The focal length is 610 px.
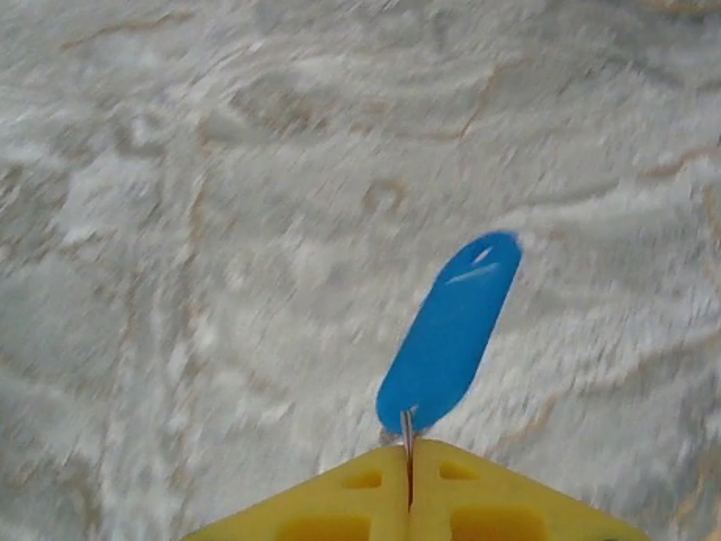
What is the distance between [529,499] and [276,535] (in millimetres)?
30

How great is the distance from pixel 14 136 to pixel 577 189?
9.14 inches

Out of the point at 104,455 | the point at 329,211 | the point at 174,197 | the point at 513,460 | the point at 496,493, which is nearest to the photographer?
the point at 496,493

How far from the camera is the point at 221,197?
0.746 ft

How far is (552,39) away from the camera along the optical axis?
0.583ft

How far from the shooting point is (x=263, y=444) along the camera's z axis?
0.742 ft

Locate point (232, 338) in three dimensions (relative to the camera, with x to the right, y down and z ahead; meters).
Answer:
(-0.047, 0.025, 0.229)

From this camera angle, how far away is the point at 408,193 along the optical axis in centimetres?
19.9

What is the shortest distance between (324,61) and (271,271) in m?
0.075

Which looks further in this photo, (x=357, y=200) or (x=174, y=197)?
(x=174, y=197)

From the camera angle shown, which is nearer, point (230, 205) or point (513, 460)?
point (513, 460)

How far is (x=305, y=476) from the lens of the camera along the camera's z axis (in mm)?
220

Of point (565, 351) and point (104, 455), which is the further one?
point (104, 455)

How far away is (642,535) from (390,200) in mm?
148

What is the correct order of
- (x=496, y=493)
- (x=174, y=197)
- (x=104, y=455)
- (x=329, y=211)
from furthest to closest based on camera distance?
(x=104, y=455), (x=174, y=197), (x=329, y=211), (x=496, y=493)

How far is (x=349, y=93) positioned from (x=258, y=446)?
0.130 metres

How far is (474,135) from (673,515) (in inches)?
5.00

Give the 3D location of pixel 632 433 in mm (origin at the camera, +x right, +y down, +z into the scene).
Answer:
(80, 48, 176)

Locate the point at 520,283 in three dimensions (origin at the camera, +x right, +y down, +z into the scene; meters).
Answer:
(0.049, 0.004, 0.186)

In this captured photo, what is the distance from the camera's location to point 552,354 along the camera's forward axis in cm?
18.4

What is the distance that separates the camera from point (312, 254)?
0.214m

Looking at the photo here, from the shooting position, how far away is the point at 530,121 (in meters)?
0.182

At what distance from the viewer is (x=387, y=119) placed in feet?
0.657
